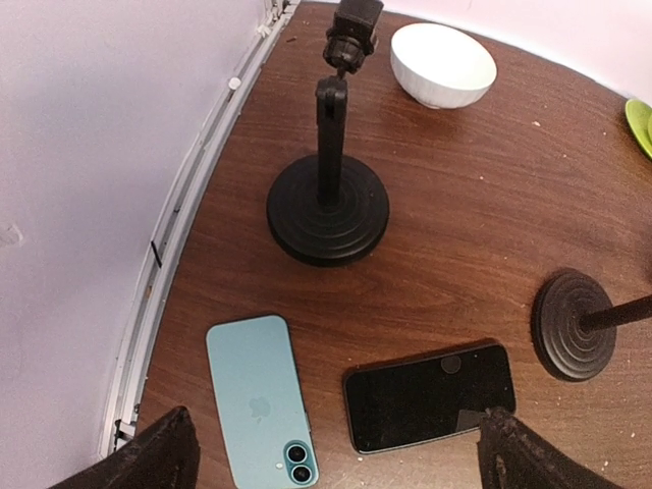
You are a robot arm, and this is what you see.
Holding the black phone near [411, 401] still, which way must the gripper be shifted, right or left as the camera sees it, to end up at the black phone near [411, 401]? -> Right.
Turn this picture through a full turn: is the black stand near [576, 320] then on the left or right of it? -> Right.
If the robot grabbed at the view's centre and missed the white bowl near [442, 66], which way should the next attempt move, right or left? -> Right.
